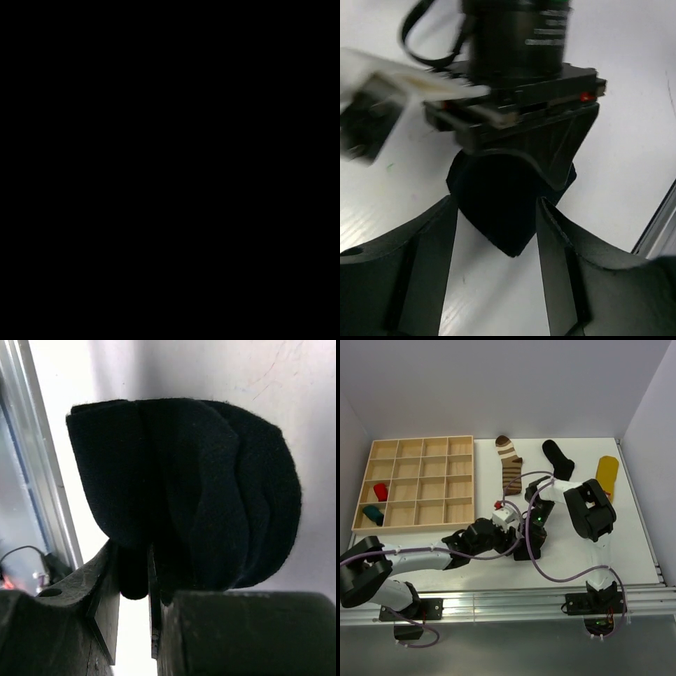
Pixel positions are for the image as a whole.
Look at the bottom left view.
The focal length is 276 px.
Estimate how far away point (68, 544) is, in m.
0.274
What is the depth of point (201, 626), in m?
0.031
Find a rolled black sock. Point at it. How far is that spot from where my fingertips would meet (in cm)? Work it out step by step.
Where the fingertips would meet: at (135, 540), depth ≈ 14.9 cm
Rolled black sock: at (195, 494), depth ≈ 10.8 cm
Forward = object depth - fingertip depth = 10.8 - 14.9 = -4.1 cm
Right of the fingertips ≈ 2.5 cm
Down from the fingertips ≈ -2.3 cm
Distance = √(forward² + right² + down²) = √((-4.1)² + 2.5² + (-2.3)²) = 5.3 cm
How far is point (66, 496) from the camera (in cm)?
24.2
